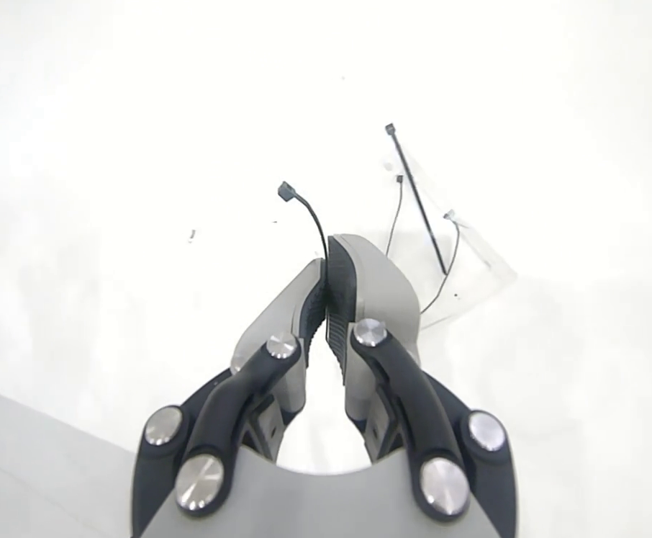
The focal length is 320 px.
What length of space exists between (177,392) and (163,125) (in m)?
0.230

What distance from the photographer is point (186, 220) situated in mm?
266

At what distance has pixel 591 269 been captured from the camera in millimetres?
182

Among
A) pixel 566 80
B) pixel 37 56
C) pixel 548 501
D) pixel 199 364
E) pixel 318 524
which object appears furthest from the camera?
pixel 37 56

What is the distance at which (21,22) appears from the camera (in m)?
0.303

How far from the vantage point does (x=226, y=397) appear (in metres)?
0.075

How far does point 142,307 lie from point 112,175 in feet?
0.401

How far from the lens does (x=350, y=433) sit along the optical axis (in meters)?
0.237

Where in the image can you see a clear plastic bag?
[481,260]

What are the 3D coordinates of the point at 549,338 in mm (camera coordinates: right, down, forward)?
(132, 41, 192)

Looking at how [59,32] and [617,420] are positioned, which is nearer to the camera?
[617,420]

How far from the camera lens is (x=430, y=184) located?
204mm

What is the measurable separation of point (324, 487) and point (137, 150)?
12.06 inches

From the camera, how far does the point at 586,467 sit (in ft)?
0.631

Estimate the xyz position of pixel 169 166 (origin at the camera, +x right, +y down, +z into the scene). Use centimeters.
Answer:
(-13.2, -8.8, 26.6)

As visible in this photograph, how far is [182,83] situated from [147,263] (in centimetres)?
15.5

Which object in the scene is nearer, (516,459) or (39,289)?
(516,459)

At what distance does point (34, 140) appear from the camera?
31.2 centimetres

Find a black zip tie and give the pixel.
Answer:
[308, 209]
